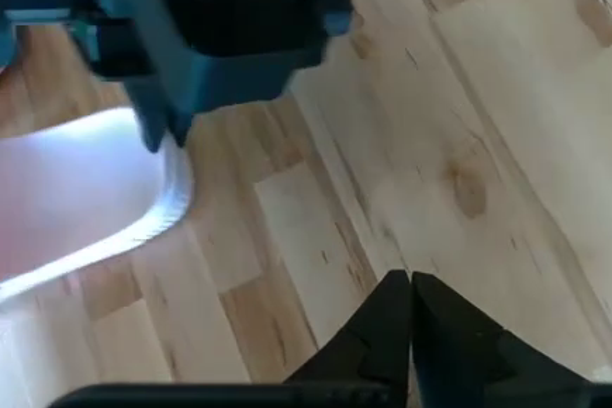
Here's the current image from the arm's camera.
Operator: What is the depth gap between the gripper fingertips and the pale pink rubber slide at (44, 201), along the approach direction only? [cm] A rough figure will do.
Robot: Estimated 17 cm.
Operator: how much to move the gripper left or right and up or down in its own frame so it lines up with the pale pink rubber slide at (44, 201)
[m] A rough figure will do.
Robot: It's 0.22 m to the left and 0.03 m down.
